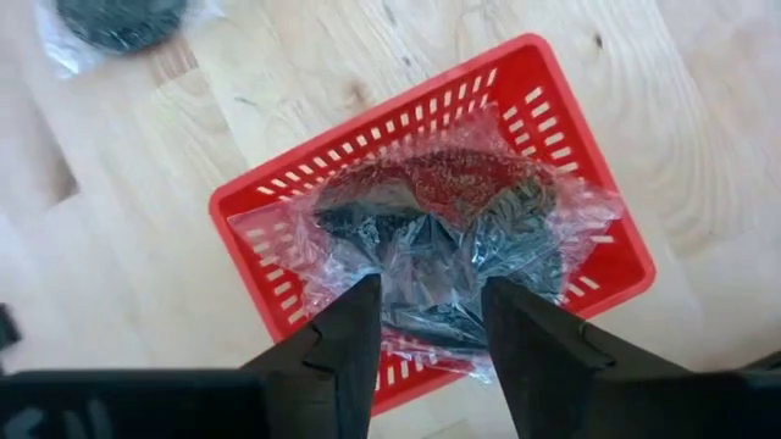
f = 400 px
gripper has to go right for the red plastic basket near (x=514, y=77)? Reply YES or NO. YES
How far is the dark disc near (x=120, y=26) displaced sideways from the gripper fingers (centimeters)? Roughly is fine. left by 16 cm
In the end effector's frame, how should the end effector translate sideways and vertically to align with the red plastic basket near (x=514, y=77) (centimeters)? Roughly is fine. right by 4 cm / up by 6 cm
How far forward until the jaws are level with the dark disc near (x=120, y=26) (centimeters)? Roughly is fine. around 14 cm
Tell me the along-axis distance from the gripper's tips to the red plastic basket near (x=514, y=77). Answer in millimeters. around 89 mm
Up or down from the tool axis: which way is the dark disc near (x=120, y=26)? up
